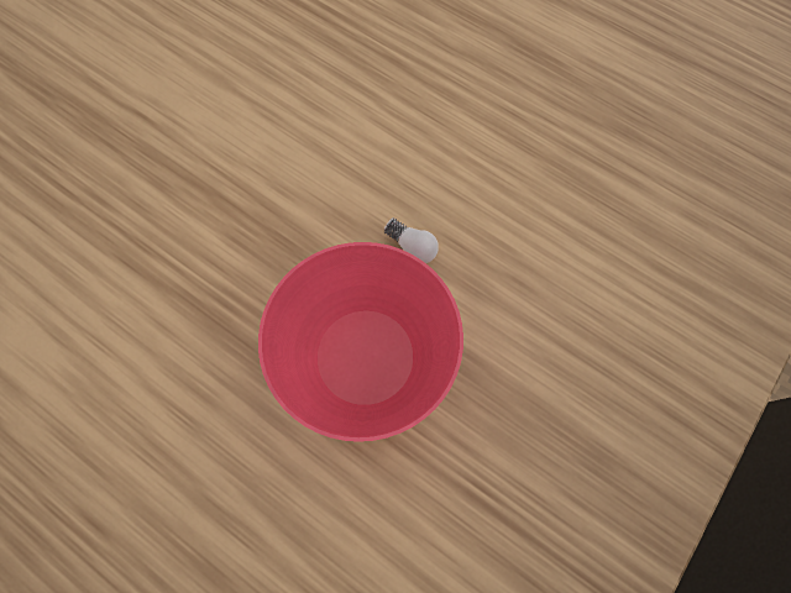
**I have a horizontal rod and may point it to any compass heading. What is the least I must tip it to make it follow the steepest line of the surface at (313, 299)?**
about 62°

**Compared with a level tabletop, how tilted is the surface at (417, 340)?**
about 54°

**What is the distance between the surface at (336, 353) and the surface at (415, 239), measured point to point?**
about 8cm

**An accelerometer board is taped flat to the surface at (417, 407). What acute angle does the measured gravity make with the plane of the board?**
about 23°

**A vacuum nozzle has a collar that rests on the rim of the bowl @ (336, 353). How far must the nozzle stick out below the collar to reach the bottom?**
about 5cm

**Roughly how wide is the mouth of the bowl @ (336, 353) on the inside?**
about 10cm

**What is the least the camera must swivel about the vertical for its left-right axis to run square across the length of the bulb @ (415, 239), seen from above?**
about 55°

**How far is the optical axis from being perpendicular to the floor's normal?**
about 71°

